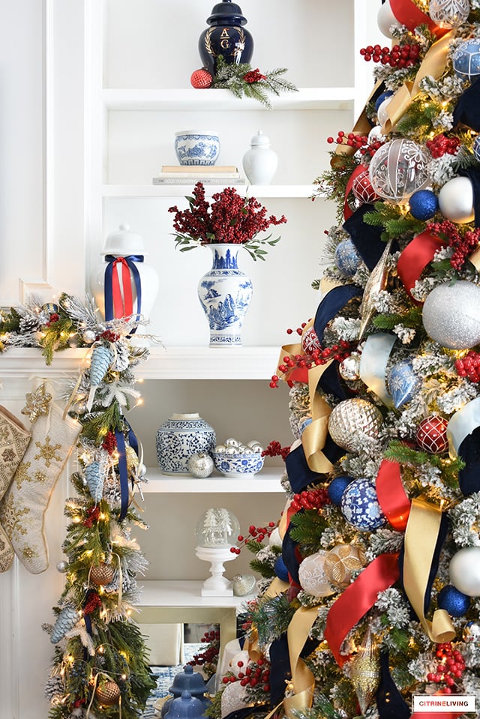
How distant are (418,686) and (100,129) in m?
2.06

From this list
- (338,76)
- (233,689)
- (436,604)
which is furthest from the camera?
(338,76)

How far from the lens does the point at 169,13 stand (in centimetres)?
268

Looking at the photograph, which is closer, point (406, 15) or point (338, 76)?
point (406, 15)

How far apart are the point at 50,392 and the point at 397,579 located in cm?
143

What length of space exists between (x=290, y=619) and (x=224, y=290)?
4.17 ft

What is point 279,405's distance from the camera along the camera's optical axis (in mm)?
2723

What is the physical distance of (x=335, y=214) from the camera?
271 cm

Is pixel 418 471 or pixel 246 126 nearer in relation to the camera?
pixel 418 471

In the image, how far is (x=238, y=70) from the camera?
2.49 meters

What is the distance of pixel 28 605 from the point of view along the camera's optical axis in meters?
2.31

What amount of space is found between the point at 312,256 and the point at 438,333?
5.60 ft

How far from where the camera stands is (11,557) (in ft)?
7.47

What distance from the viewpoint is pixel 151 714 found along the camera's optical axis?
7.53 feet

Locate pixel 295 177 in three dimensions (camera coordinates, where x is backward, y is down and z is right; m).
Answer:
(-2.72, -0.64, 0.19)

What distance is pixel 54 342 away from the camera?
87.8 inches

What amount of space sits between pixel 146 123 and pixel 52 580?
5.14 ft

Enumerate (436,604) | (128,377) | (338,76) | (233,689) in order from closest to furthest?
(436,604) → (233,689) → (128,377) → (338,76)

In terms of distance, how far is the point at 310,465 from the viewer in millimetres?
1231

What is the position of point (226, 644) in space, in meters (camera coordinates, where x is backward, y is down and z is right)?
(-2.31, 0.85, -0.04)

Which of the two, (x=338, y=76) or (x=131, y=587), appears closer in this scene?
(x=131, y=587)

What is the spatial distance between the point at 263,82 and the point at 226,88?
0.40ft

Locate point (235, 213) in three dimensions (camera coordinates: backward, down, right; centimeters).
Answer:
(-231, -44, -1)
